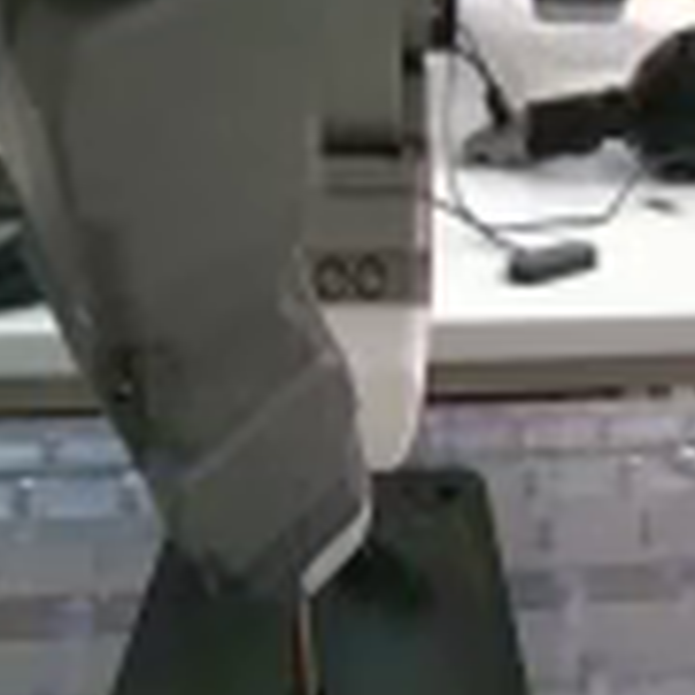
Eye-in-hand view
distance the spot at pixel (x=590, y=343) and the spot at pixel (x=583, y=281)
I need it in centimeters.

Looks like 5.6 cm.

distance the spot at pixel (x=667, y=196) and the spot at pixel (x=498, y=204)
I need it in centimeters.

Looks like 14.1 cm.

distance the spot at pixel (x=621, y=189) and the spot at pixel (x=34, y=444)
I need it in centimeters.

Looks like 64.2 cm.

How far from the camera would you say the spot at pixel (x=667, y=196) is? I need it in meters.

The camera is 0.824 m from the spot at pixel (x=667, y=196).

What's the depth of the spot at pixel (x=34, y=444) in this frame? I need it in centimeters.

The camera is 29.3 cm from the spot at pixel (x=34, y=444).

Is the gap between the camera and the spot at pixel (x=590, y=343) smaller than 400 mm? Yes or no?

no

